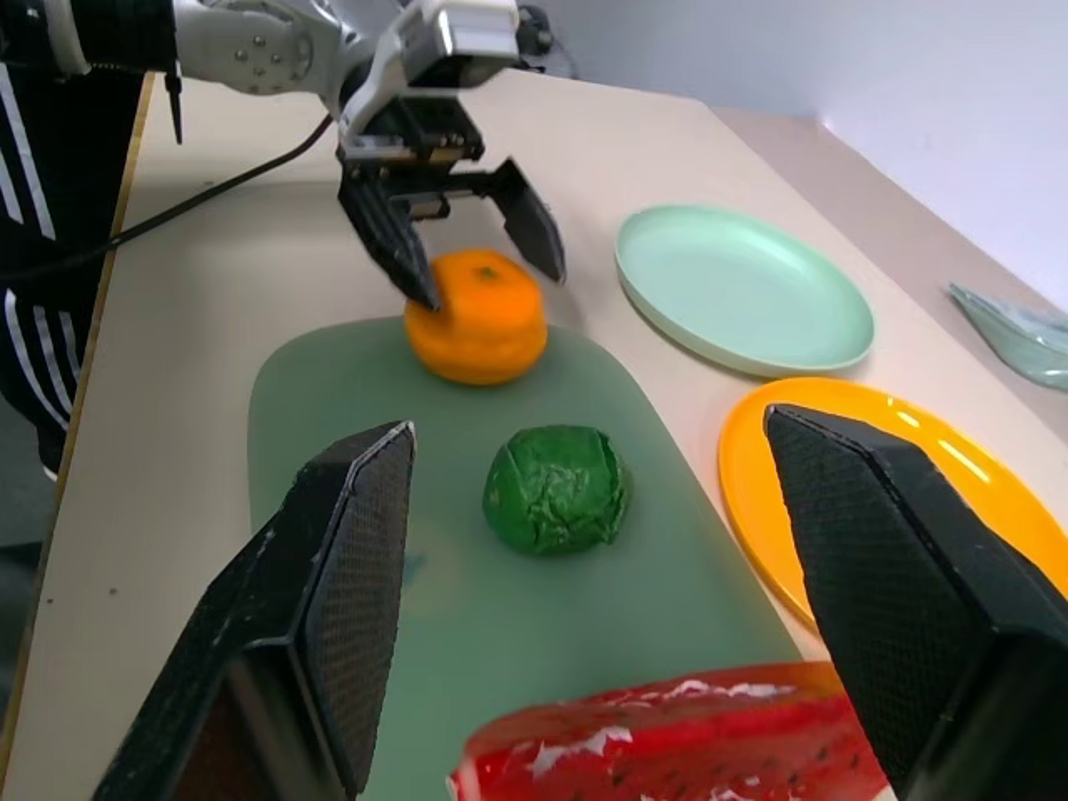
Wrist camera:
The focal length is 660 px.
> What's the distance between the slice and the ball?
111 mm.
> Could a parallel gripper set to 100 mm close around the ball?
Yes.
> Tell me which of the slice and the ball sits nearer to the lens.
The slice.
